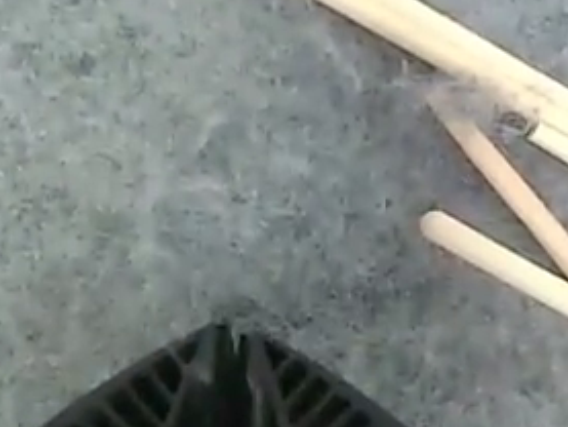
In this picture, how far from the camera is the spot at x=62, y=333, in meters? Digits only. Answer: 0.161
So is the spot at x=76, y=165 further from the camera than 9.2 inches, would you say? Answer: No
